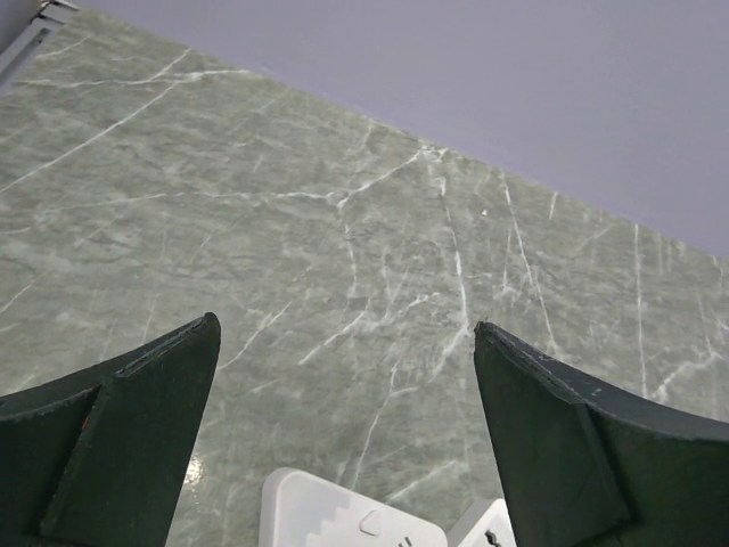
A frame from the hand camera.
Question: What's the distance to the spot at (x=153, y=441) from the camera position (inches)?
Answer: around 4.1 inches

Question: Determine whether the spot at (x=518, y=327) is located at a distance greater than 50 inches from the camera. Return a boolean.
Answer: false

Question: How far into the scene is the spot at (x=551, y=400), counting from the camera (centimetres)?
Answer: around 8.8 centimetres

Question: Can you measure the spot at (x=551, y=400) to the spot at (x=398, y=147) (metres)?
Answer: around 0.500 metres

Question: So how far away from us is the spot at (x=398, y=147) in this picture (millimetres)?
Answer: around 553 millimetres

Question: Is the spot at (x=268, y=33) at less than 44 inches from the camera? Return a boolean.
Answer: true

